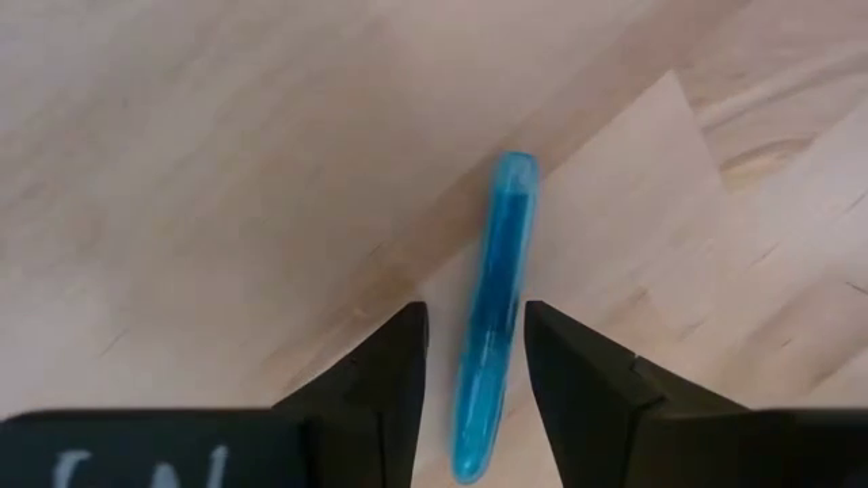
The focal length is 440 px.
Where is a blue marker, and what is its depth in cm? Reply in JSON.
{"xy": [491, 305], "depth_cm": 10.2}
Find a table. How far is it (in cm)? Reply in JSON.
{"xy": [204, 161], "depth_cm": 8.3}
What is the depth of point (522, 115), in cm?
9.5
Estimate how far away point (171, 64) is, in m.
0.076
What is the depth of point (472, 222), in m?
0.101
